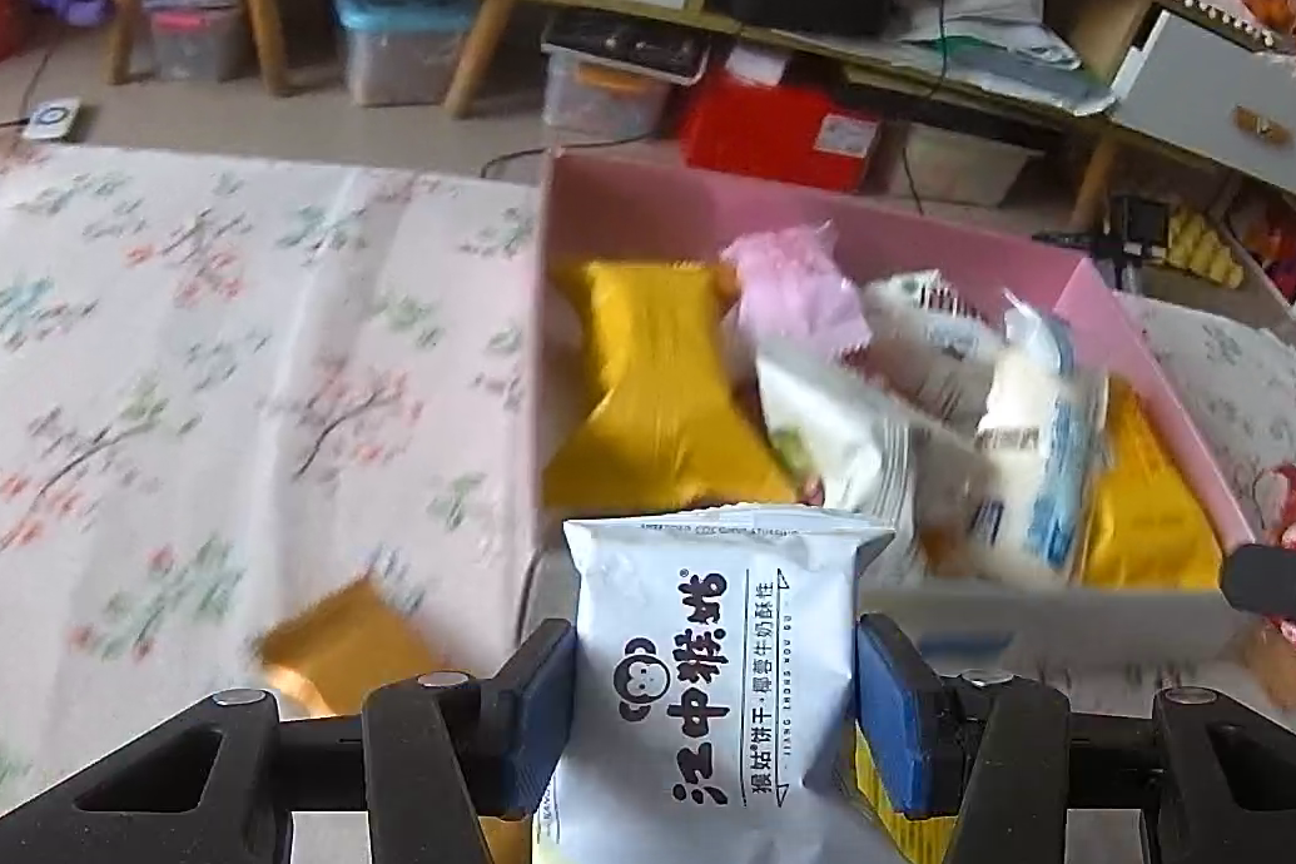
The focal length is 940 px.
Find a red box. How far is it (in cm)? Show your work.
Position in the image: (766, 132)
Edge pixels: (687, 113), (872, 152)
Size in the image = √((872 - 687)² + (152 - 113)²) = 189 px
Actual size ≈ 23.5 cm
Depth = focal length × actual size / size in the image = 940 × 23.5 / 189 = 116.9 cm
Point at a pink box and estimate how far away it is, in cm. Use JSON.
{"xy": [599, 204], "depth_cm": 36.3}
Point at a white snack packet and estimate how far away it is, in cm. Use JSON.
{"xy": [704, 770], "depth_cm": 12.9}
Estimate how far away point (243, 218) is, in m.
0.339
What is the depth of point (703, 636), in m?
0.135
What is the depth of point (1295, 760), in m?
0.076
